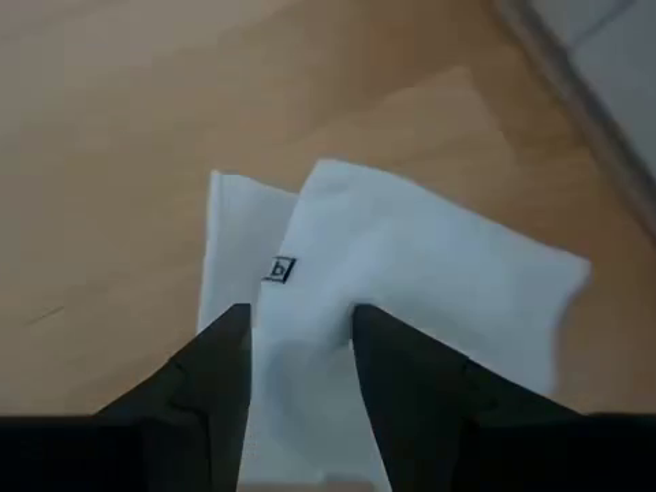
How far left/right must the TCP travel to sit in line with the cloth @ (375, 243), in m? -> Right by 0.022 metres.
Quick check: fingertips to the cloth @ (375, 243), along the approach axis, how far, in m? -> 0.024 metres.
Should the gripper go up or down in the onboard camera view so it's aimed squarely at the cloth @ (375, 243)? -> Up.
